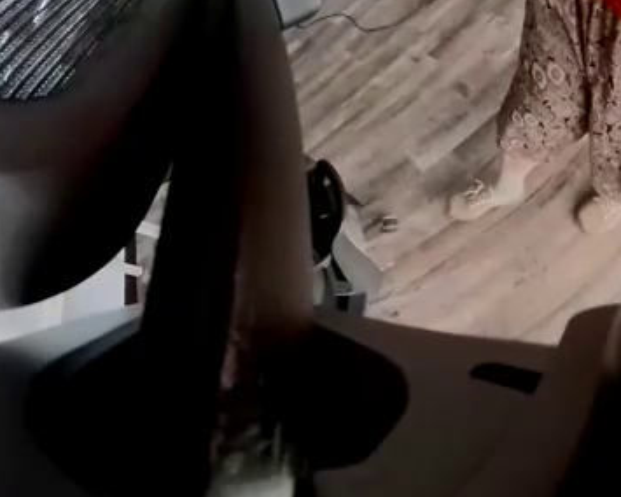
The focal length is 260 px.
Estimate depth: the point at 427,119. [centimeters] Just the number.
98.3
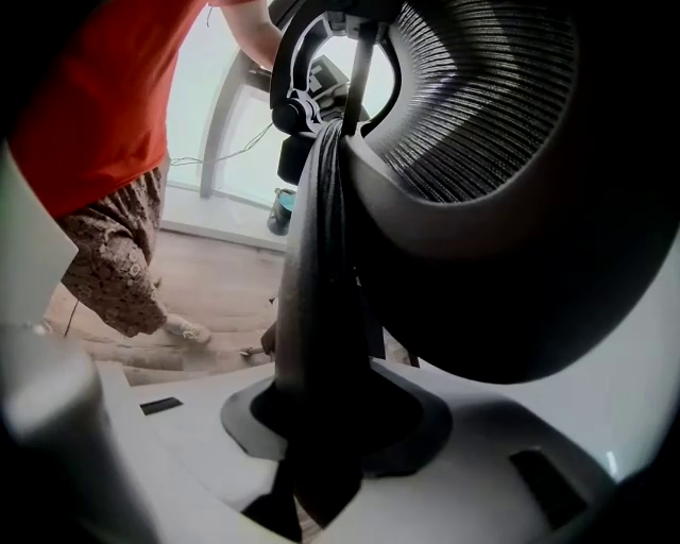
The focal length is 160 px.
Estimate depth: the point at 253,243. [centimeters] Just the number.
106.5
